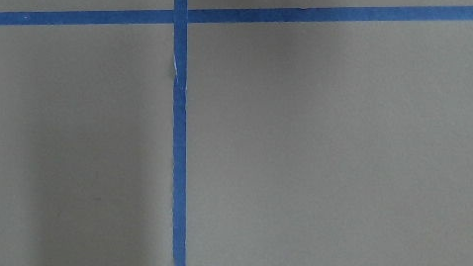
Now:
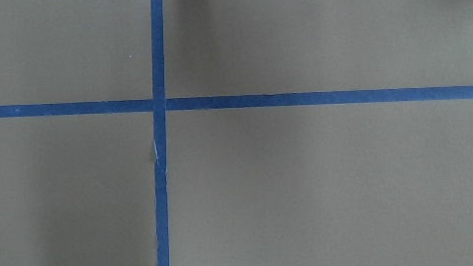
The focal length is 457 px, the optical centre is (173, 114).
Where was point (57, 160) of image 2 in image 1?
[69, 73]
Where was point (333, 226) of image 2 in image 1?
[362, 152]
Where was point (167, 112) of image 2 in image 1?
[189, 24]
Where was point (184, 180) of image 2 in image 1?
[205, 99]
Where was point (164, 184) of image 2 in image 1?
[183, 102]
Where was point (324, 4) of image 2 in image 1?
out of view
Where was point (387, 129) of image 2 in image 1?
[428, 50]
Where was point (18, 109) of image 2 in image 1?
[26, 16]
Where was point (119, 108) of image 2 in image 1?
[136, 18]
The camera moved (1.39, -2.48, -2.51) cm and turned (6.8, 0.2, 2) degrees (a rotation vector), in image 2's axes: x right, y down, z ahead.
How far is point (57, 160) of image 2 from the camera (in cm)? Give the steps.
In image 1: (69, 73)
Lens distortion: small
Without the rotation = (69, 73) rotated by (-6.8, -0.2, -2) degrees = (67, 131)
Disparity in y = 131 - 160 = -29 px
Pixels from centre = 131 - 114 = 17 px
Depth = (focal length * move down - pixels from centre * move ahead) / disparity = (457 * (-2.48) - 17 * (-2.51)) / (-29) = (-1133.36 - (-42.67)) / (-29) = -1090.69 / (-29) = 37.6 cm
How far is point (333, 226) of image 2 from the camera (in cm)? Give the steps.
In image 1: (362, 152)
Lens distortion: small
Without the rotation = (362, 152) rotated by (-6.8, -0.2, -2) degrees = (365, 201)
Disparity in x = 365 - 333 = 32 px
Pixels from centre = 365 - 173 = 192 px
Depth = (focal length * move right - pixels from centre * move ahead) / disparity = (457 * 1.39 - 192 * (-2.51)) / 32 = (635.23 - (-481.92)) / 32 = 1117.15 / 32 = 34.9 cm
